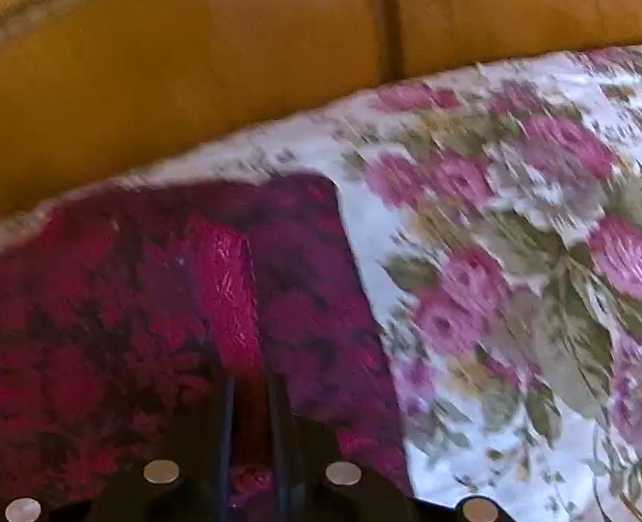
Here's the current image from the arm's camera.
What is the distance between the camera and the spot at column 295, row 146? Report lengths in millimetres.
271 mm
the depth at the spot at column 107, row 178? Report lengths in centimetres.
34.0 cm
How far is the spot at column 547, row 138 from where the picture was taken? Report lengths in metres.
0.258 m
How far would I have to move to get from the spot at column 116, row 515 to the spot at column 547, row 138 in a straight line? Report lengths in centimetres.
29.9 cm
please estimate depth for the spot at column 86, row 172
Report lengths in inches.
12.9 in
